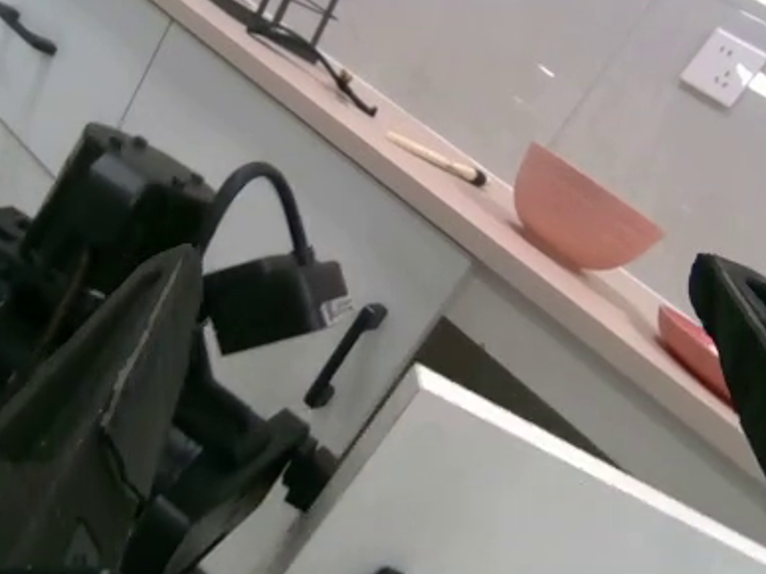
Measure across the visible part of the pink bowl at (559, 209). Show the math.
Actual size: about 12.0 cm
Opposite edges: (516, 179), (631, 259)
Size in pixels = sqrt((631 - 516)^2 + (259 - 179)^2) = 140 px
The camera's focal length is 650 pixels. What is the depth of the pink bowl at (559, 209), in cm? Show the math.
Distance from the camera = focal length * actual size / size in pixels = 650 * 12.0 / 140 = 55.7 cm
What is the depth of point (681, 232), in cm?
94.4
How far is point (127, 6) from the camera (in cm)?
64.0
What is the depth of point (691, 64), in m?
0.935
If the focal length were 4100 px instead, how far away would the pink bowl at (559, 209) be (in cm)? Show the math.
Distance from the camera = focal length * actual size / size in pixels = 4100 * 12.0 / 140 = 351.4 cm
